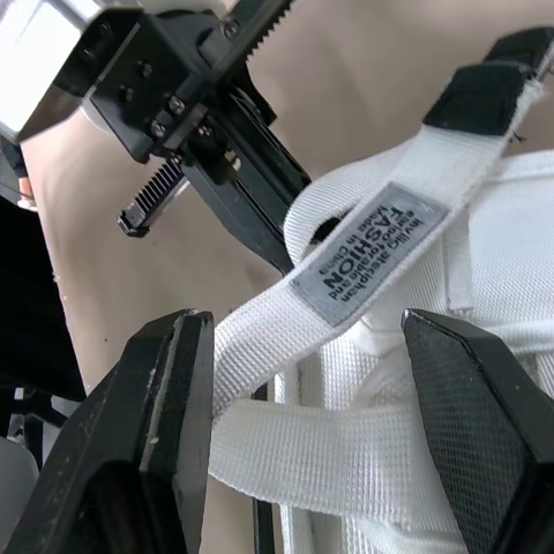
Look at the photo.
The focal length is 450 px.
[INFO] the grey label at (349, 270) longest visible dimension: 0.034 m
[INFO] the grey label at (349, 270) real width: 0.014 m
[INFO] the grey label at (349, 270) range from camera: 0.099 m
